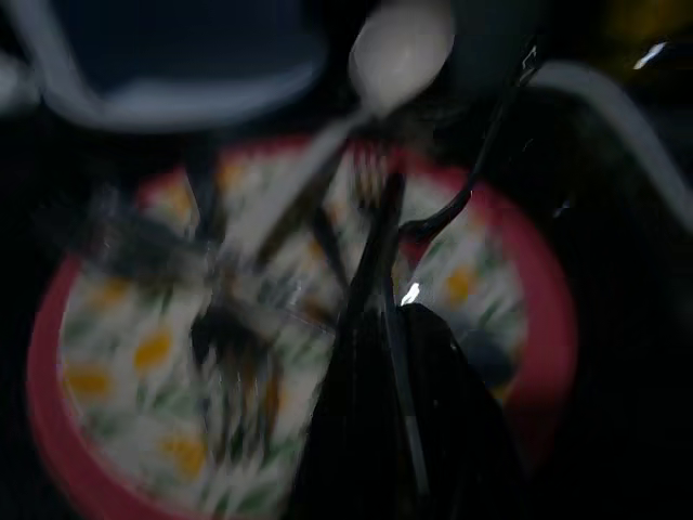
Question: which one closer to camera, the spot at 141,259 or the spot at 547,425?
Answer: The spot at 547,425

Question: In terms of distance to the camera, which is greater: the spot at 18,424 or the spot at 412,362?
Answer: The spot at 18,424

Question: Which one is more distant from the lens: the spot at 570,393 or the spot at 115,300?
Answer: The spot at 115,300

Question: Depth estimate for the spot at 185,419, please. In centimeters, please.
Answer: Approximately 14.8 cm

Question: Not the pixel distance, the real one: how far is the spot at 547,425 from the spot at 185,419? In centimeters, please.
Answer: Approximately 12.1 cm

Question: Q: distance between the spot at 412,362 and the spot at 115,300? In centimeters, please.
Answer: Approximately 15.1 cm

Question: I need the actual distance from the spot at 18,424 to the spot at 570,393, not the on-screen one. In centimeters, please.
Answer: Approximately 20.1 cm

